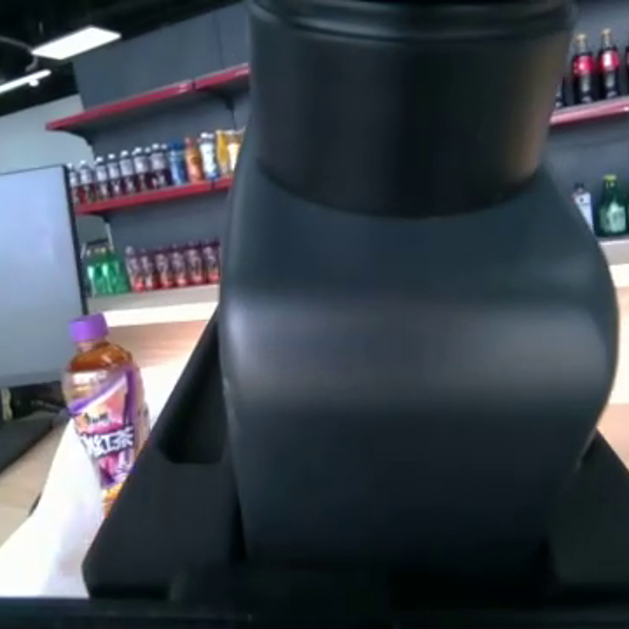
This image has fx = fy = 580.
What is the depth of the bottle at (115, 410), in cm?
47.2
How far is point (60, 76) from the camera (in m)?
4.327
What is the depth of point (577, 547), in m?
0.070
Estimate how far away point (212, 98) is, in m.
2.318
